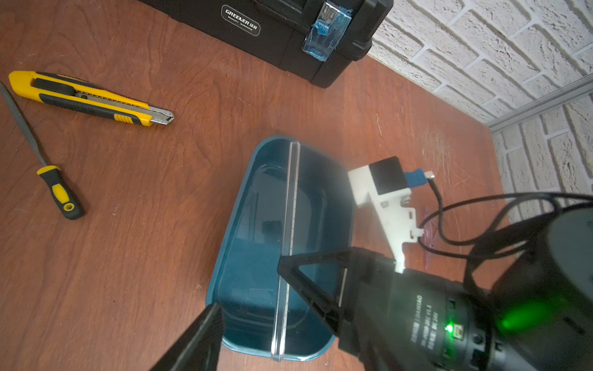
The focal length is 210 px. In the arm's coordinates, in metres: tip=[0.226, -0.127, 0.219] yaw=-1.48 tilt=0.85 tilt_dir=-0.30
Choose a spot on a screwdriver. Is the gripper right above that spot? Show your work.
Screwdriver: at (61, 195)
Spot straight below the gripper: (230, 273)
Gap right in the image ≈ -0.185 m
Gap up in the image ≈ 0.078 m
Image right, in the arm's axes = (cos(yaw), sin(yaw)) = (cos(-1.48), sin(-1.48)) = (0.091, -0.996)
Image up, in the arm's axes = (-sin(yaw), cos(yaw)) = (0.996, 0.091)
Move = gap right * image right + gap up * image up = -0.185 * (0.091, -0.996) + 0.078 * (0.996, 0.091) = (0.061, 0.191) m
New position = tip + move = (0.226, -0.127) + (0.061, 0.191) = (0.287, 0.064) m
Length of the move = sqrt(0.061^2 + 0.191^2) = 0.201 m
Lined up (within 0.02 m)? 0.201 >= 0.02, so no
